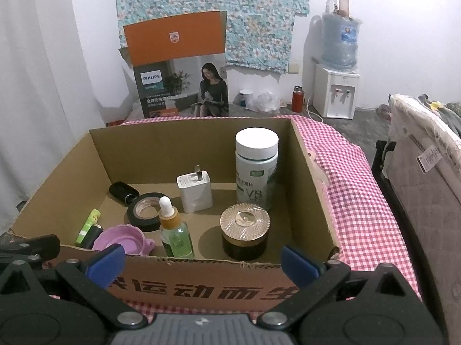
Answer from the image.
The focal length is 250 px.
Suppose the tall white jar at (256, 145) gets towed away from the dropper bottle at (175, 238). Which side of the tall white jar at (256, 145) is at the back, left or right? left
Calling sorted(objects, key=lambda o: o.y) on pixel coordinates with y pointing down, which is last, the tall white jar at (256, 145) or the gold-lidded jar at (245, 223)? the gold-lidded jar
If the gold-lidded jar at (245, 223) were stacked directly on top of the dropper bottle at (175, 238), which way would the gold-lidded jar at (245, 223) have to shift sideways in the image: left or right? left
